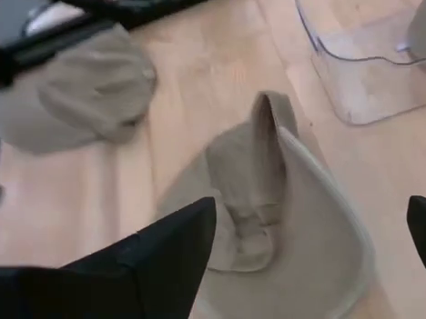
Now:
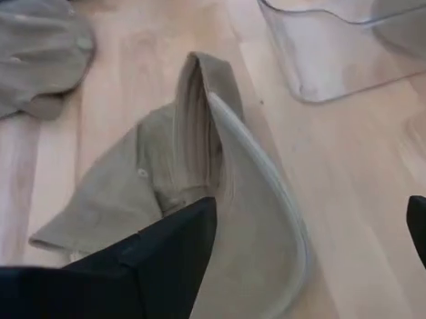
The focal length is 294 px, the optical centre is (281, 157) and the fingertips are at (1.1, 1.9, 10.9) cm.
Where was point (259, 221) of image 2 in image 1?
[325, 232]
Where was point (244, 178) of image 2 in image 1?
[312, 197]
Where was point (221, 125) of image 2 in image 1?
[289, 153]
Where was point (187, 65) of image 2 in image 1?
[258, 102]
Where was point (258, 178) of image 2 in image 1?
[325, 198]
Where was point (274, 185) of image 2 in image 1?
[341, 203]
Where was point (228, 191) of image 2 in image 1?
[295, 207]
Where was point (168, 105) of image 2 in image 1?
[231, 131]
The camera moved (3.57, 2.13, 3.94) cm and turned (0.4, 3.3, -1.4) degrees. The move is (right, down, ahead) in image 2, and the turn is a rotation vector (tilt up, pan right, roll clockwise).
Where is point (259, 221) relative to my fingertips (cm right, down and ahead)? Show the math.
In image 1: (325, 232)
Lens distortion: small
With the camera's turn undone = (325, 232) rotated by (-0.4, -3.3, 1.4) degrees = (306, 235)
Shift in x = 306 - 259 = 47 px
Pixels from centre = 306 - 281 = 25 px
Depth = (focal length * move right - pixels from centre * move ahead) / shift = (294 * 3.57 - 25 * 3.94) / 47 = (1049.58 - 98.5) / 47 = 951.08 / 47 = 20.2 cm
Right of the camera = (x - centre x) * depth / focal length = (259 - 281) * 20.2 / 294 = -1.5 cm
Down from the camera = (y - centre y) * depth / focal length = (221 - 157) * 20.2 / 294 = 4.4 cm
Offset = (right, down, depth) - fingertips = (-1.5, 4.4, 20.2) - (1.1, 1.9, 10.9) = (-2.6, 2.5, 9.3) cm
Is that point where the fingertips would close? no
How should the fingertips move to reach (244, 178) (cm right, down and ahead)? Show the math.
In image 1: (312, 197)
Lens distortion: small
With the camera's turn undone = (312, 197) rotated by (-0.4, -3.3, 1.4) degrees = (294, 199)
Shift in x = 294 - 244 = 50 px
Pixels from centre = 294 - 281 = 13 px
Depth = (focal length * move right - pixels from centre * move ahead) / shift = (294 * 3.57 - 13 * 3.94) / 50 = (1049.58 - 51.22) / 50 = 998.36 / 50 = 20.0 cm
Right of the camera = (x - centre x) * depth / focal length = (244 - 281) * 20.0 / 294 = -2.5 cm
Down from the camera = (y - centre y) * depth / focal length = (178 - 157) * 20.0 / 294 = 1.4 cm
Offset = (right, down, depth) - fingertips = (-2.5, 1.4, 20.0) - (1.1, 1.9, 10.9) = (-3.6, -0.5, 9.1) cm
Is that point where the fingertips would close? no
